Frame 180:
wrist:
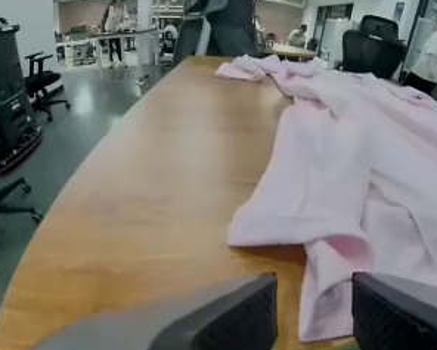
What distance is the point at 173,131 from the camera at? Measured from the camera, the point at 173,131 is 12.4 inches away.
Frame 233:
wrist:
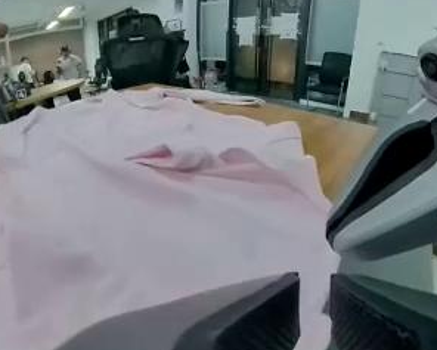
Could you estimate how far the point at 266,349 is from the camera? The range from the camera to the point at 266,349 is 3.0 inches.
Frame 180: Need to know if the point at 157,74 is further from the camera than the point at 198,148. yes
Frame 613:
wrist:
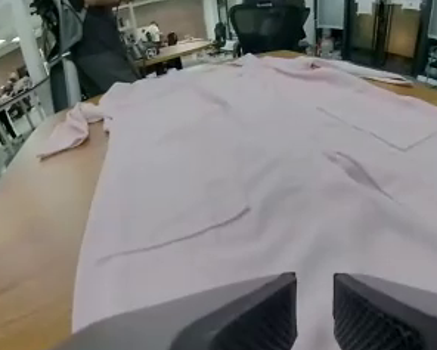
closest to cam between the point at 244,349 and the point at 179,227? From the camera's viewpoint, the closer of the point at 244,349 and the point at 179,227 is the point at 244,349.
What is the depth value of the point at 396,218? The point at 396,218 has a depth from the camera of 5.6 inches.
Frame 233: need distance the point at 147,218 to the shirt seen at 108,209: The straight-line distance between the point at 147,218 and the shirt seen at 108,209 is 2.0 inches.
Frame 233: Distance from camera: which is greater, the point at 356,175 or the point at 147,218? Between the point at 356,175 and the point at 147,218, the object deeper in the scene is the point at 147,218.
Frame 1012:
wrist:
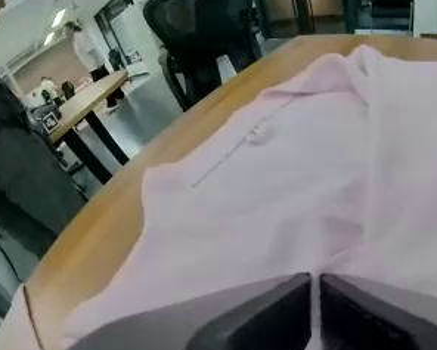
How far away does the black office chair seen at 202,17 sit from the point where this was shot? The black office chair seen at 202,17 lies at roughly 36.8 inches from the camera.
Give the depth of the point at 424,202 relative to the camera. From where the picture was taken, the point at 424,202 is about 3.8 inches away.
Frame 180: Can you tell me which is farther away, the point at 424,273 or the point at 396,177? Of the point at 424,273 and the point at 396,177, the one farther from the camera is the point at 396,177.
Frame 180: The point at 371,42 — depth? As far as I can tell, the point at 371,42 is 47.7 inches from the camera.
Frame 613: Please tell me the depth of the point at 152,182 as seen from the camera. In camera coordinates, the point at 152,182 has a depth of 10.8 inches.
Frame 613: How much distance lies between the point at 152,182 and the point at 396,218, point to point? From the point at 152,182 to the point at 396,218 it is 10.1 inches.
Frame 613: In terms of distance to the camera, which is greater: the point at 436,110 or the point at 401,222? Ranking the point at 436,110 and the point at 401,222 by depth, the farther comes out as the point at 436,110.
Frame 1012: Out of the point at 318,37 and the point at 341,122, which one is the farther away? When the point at 318,37 and the point at 341,122 are compared by camera distance, the farther is the point at 318,37.
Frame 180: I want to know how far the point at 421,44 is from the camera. The distance between the lens and the point at 421,44 is 111.9 inches.
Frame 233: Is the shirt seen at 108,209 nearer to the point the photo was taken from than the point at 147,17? yes
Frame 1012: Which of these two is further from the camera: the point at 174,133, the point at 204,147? Given the point at 174,133 and the point at 204,147, the farther one from the lens is the point at 174,133.
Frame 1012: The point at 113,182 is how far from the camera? The point at 113,182 has a depth from the camera of 12.1 inches.
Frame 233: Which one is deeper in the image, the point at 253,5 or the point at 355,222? Checking the point at 355,222 against the point at 253,5, the farther from the camera turns out to be the point at 253,5.
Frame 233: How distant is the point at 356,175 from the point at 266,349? Taking depth into account, the point at 266,349 and the point at 356,175 are 4.3 inches apart.
